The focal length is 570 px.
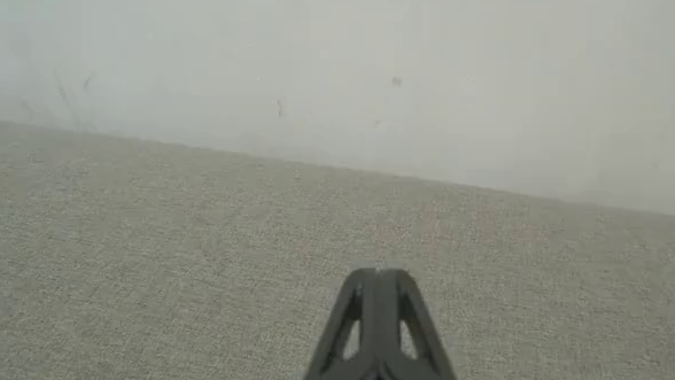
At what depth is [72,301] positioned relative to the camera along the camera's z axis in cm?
31.9

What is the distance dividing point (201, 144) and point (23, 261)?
0.336 metres

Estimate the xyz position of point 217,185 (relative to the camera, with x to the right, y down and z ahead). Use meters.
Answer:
(-0.092, -0.003, 0.447)

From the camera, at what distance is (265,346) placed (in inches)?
11.68

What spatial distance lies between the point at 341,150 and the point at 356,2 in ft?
0.528

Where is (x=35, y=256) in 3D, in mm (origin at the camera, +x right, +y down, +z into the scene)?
(-182, 41, 353)

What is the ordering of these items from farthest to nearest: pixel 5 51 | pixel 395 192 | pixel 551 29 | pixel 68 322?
pixel 5 51
pixel 551 29
pixel 395 192
pixel 68 322

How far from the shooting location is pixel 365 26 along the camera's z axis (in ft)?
1.803

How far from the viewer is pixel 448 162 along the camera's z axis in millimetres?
602

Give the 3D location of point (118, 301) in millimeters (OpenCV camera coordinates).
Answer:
(-121, 62, 321)

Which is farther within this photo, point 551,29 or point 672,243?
point 551,29

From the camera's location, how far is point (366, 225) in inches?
15.91

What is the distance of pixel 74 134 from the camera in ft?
1.737

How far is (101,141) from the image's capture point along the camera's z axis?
0.516 metres

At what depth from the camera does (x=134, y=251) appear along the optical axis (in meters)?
0.360

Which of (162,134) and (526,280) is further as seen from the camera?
(162,134)

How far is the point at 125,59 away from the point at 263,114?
0.524 feet

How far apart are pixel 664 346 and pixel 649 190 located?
0.299 metres

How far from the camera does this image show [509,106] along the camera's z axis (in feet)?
1.816

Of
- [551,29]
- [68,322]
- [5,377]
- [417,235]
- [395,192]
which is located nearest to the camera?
[5,377]

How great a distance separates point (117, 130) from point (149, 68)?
10.0cm

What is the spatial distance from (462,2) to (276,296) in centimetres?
33.2

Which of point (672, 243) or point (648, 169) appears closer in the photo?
point (672, 243)
